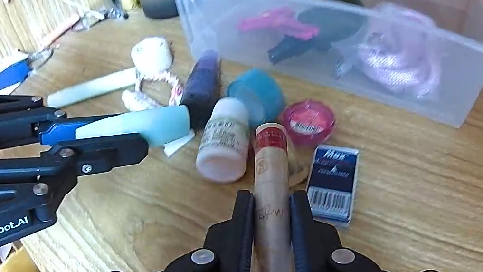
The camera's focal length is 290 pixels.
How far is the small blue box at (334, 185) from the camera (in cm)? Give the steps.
Actual size: about 2.7 cm
Opposite edges: (308, 182), (355, 188)
Apparent size = sqrt((355 - 308)^2 + (188 - 182)^2) = 47 px
Distance = focal length * actual size / apparent size = 290 * 2.7 / 47 = 16.7 cm
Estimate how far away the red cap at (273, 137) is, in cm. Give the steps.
Actual size: about 1.5 cm
Opposite edges: (255, 138), (286, 137)
Apparent size = sqrt((286 - 255)^2 + (138 - 137)^2) = 31 px
Distance = focal length * actual size / apparent size = 290 * 1.5 / 31 = 14.0 cm
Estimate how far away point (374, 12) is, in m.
0.166
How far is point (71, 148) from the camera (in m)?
0.120
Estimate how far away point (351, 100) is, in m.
0.220
